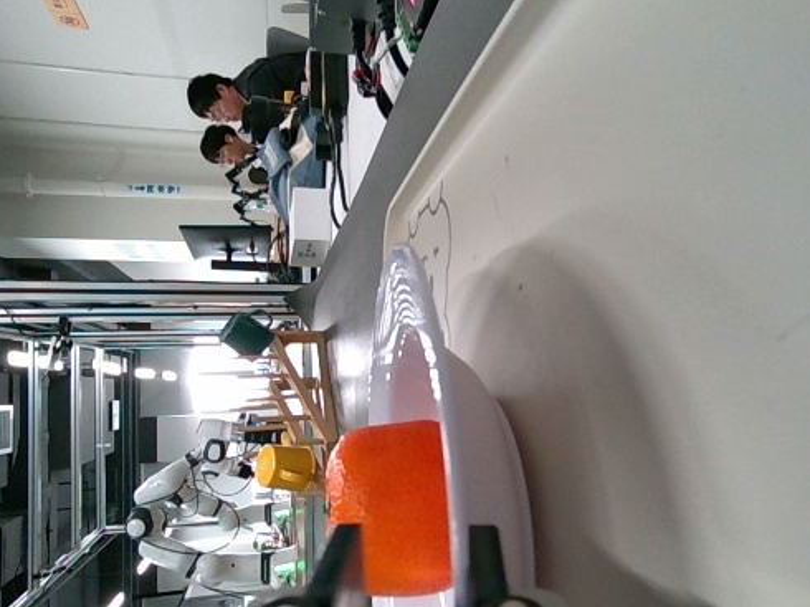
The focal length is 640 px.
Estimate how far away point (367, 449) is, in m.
0.22
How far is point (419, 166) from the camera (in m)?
0.33
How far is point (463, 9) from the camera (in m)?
0.30
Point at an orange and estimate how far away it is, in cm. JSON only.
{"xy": [387, 483], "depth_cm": 21.2}
